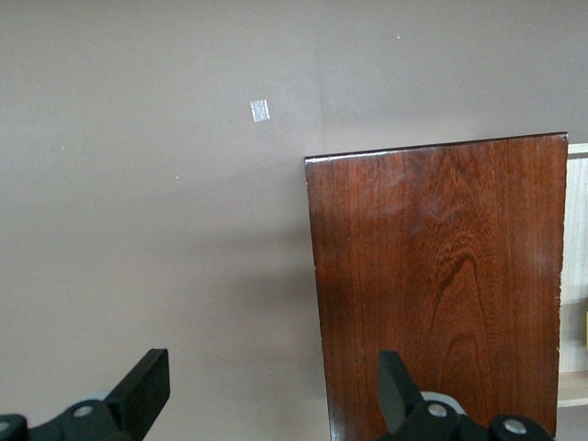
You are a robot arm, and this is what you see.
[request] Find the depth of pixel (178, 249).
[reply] Approximately 58.4 centimeters.
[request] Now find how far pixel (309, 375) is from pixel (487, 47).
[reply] Around 59.5 centimeters.
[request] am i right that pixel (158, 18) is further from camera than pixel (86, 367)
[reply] No
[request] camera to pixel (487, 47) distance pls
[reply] 51.9 centimeters from the camera.
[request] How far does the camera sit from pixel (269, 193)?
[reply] Around 56.4 centimeters.
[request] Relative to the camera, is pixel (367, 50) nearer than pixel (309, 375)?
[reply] Yes
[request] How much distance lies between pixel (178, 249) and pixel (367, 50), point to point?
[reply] The distance is about 42.6 centimeters.
